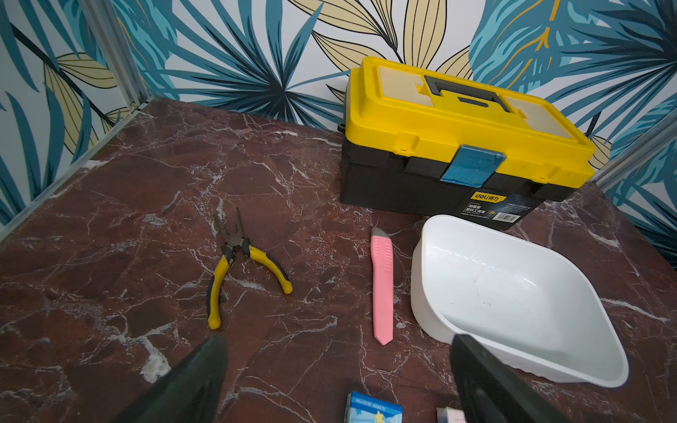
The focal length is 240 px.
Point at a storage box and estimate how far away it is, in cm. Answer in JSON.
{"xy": [471, 150], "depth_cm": 30.8}
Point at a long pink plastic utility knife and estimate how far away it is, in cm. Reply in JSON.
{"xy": [382, 244], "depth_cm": 36.5}
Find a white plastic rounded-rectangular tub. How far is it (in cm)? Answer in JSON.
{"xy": [494, 287], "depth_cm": 36.7}
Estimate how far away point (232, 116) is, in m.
0.516
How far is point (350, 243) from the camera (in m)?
0.373
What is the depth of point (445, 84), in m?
0.368
